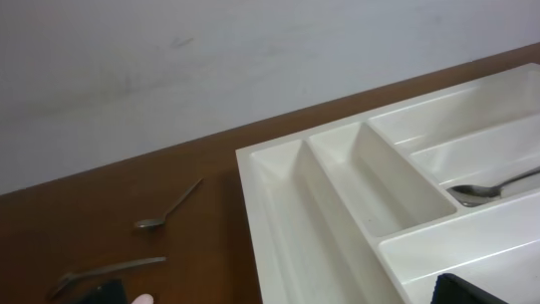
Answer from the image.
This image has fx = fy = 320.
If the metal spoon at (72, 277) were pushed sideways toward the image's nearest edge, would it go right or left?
Left

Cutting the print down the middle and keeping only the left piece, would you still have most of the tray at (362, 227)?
No

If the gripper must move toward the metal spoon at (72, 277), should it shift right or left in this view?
Left

